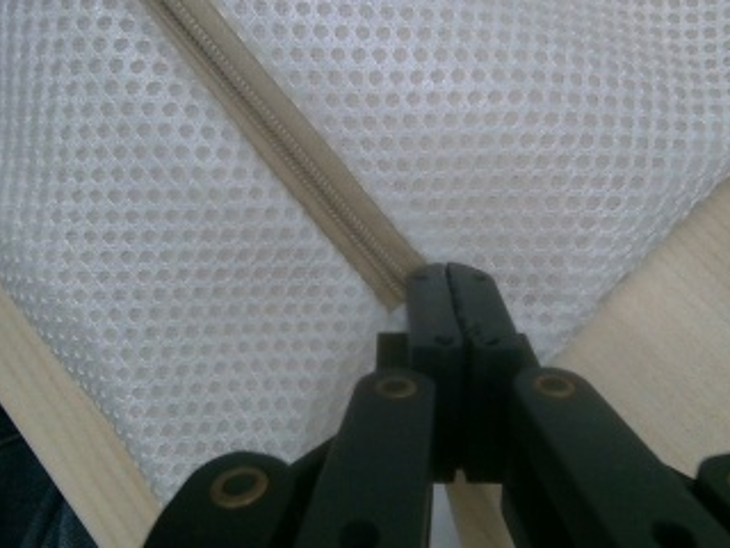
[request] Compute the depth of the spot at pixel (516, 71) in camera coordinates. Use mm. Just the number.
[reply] 109
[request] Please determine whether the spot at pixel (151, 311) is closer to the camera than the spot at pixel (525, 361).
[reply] Nope.
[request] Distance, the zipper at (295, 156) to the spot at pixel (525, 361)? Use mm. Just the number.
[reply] 72
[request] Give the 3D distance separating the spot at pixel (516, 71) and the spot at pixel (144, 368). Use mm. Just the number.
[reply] 101
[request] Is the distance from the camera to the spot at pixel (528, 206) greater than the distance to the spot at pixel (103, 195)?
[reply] Nope.
